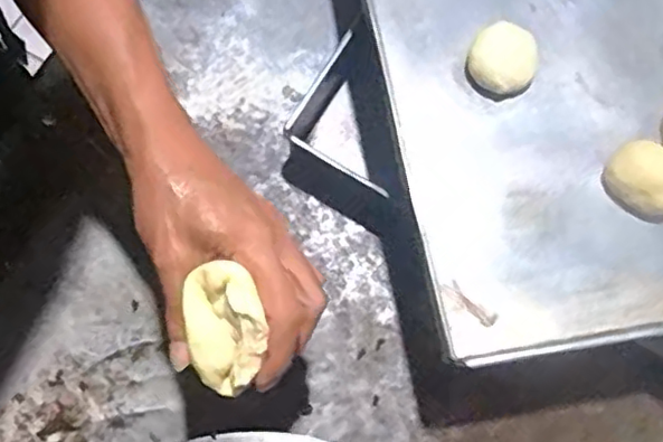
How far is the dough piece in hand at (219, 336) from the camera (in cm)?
38.1
